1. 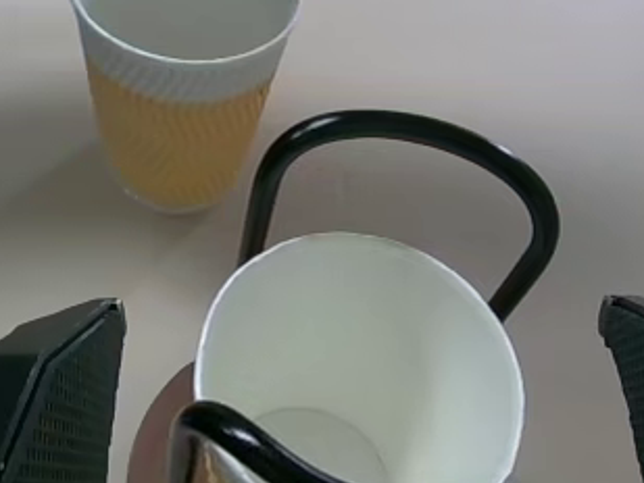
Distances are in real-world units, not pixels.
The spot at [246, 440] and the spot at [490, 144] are 9 cm apart.
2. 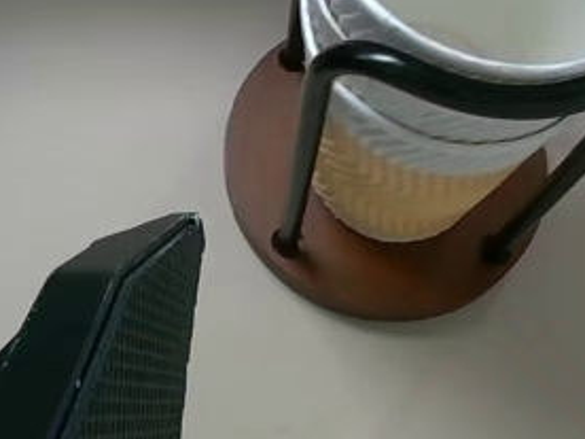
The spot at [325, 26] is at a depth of 17 cm.
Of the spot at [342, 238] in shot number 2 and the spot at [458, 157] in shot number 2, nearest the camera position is the spot at [458, 157] in shot number 2.
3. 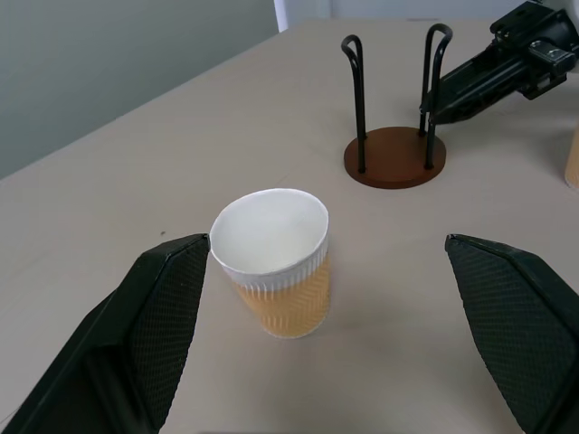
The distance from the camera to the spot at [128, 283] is 7 cm.
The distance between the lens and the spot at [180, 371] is 8 cm.
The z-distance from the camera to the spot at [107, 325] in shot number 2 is 7 cm.
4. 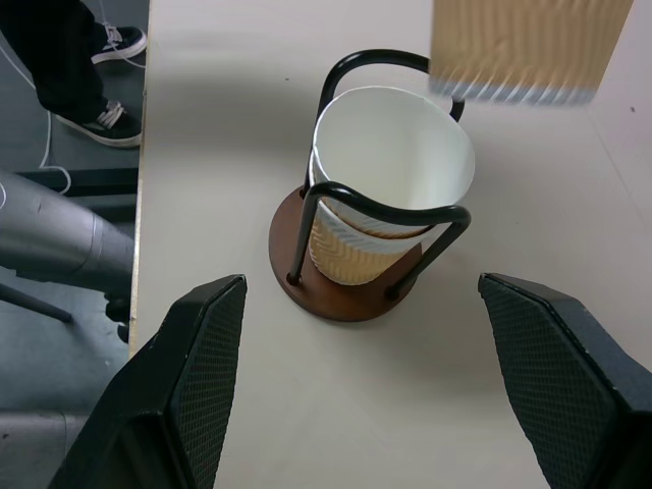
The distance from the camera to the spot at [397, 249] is 20 cm.
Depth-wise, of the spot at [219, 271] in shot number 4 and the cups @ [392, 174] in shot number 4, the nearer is the cups @ [392, 174] in shot number 4.
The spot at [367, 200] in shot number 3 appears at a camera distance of 34 cm.
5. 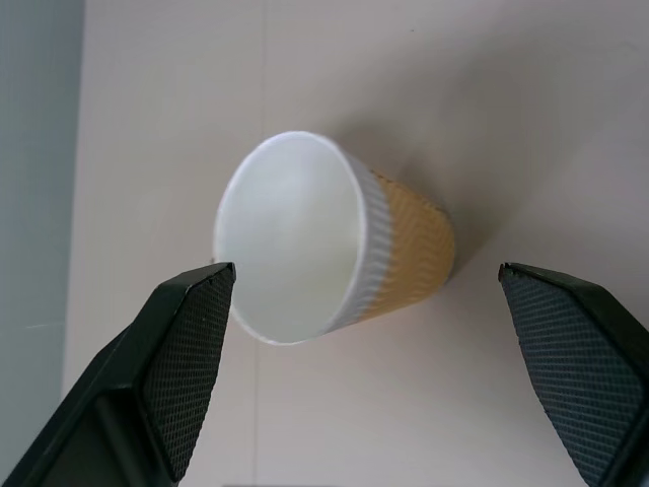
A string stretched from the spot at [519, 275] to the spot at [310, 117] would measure 19 cm.
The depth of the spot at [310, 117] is 26 cm.
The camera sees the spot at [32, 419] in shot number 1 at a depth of 7 cm.
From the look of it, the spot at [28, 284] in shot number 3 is 35 cm from the camera.
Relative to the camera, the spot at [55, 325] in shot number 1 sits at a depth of 9 cm.
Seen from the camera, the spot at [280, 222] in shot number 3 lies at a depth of 23 cm.
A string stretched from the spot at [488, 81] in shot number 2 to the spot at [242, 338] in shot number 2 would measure 13 cm.
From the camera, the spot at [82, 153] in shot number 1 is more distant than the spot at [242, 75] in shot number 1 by 7 cm.
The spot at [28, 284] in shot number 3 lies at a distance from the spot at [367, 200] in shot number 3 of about 35 cm.
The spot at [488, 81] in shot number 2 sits 15 cm from the camera.
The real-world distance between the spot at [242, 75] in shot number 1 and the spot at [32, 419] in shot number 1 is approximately 20 cm.
